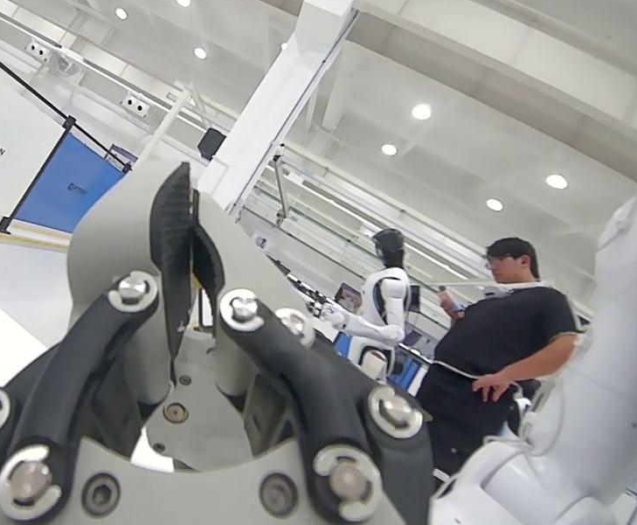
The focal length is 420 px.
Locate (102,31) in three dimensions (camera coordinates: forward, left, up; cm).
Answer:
(584.1, 344.2, 380.3)

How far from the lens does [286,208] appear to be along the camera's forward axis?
21.339 ft

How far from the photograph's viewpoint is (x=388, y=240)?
289.5 cm

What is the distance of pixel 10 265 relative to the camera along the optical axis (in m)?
2.519

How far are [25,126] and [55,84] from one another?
172.27 inches

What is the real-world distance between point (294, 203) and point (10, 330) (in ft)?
20.127

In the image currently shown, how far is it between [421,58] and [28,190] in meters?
4.110

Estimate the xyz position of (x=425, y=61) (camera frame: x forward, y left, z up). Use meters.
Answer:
(4.480, -1.123, 2.083)

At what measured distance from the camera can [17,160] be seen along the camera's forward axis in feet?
9.001

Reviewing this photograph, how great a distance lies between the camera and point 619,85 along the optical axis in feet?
12.497

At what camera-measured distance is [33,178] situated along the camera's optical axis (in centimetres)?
304.8

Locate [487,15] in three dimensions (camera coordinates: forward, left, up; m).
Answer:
(3.758, -1.475, 2.131)

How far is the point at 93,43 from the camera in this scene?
19.126ft

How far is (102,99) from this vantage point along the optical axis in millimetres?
6042

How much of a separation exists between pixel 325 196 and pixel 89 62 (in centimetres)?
445.3

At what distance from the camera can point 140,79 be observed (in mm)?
6039
